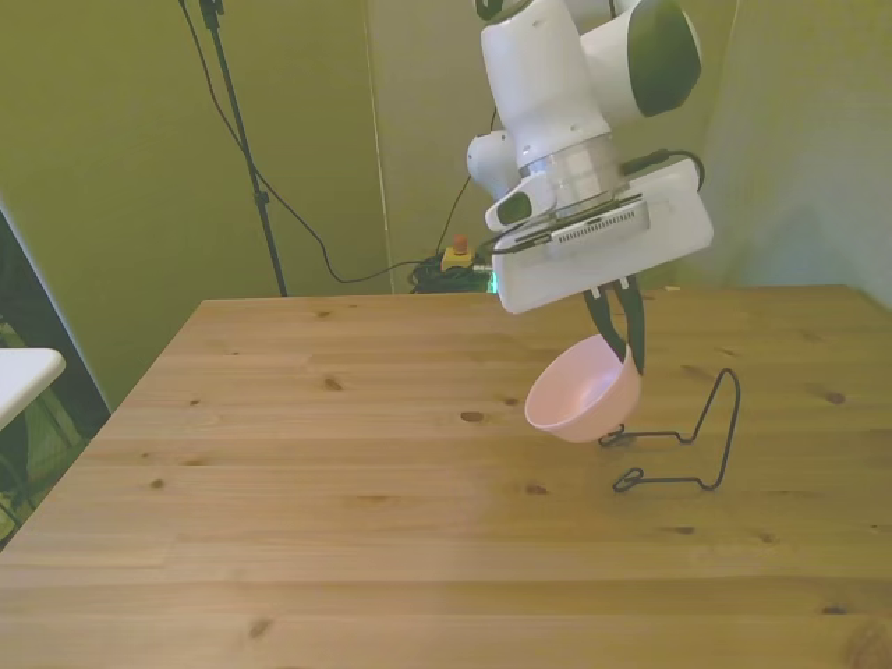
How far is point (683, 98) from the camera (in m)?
0.510
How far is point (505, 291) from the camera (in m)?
0.521
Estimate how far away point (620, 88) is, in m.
0.504
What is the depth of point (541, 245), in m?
0.511
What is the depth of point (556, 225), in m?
0.501
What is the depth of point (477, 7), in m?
0.832
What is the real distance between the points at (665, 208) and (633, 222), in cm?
2.9
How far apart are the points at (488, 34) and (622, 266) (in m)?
0.234
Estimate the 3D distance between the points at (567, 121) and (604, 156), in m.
0.043
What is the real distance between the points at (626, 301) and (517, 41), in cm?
24.5
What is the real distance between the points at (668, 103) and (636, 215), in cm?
11.4
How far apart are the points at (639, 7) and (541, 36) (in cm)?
12.6
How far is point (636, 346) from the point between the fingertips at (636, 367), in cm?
2.7
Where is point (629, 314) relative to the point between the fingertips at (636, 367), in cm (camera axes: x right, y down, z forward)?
-1.4, -5.1, -2.3
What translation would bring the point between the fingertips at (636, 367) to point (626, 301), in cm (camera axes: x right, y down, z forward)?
-1.8, -6.3, -2.5
